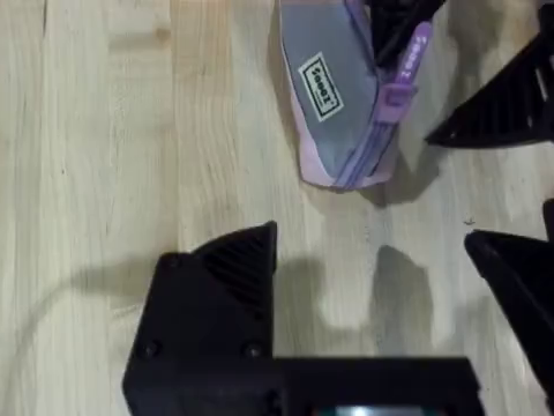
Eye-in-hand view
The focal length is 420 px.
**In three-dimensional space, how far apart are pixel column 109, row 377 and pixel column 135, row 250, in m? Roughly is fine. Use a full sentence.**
From pixel column 109, row 377 to pixel column 135, row 250 it is 0.08 m.

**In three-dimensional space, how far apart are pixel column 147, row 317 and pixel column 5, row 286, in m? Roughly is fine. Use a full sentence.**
From pixel column 147, row 317 to pixel column 5, row 286 it is 0.19 m.

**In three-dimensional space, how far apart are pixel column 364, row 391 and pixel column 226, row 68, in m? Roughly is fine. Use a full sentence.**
From pixel column 364, row 391 to pixel column 226, row 68 it is 0.28 m.

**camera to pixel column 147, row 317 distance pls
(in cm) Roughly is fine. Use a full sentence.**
The distance from the camera to pixel column 147, row 317 is 14 cm.

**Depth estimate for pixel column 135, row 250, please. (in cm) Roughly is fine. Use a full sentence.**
The distance from the camera to pixel column 135, row 250 is 29 cm.

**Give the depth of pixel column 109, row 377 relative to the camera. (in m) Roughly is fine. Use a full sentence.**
The range from the camera to pixel column 109, row 377 is 0.27 m.

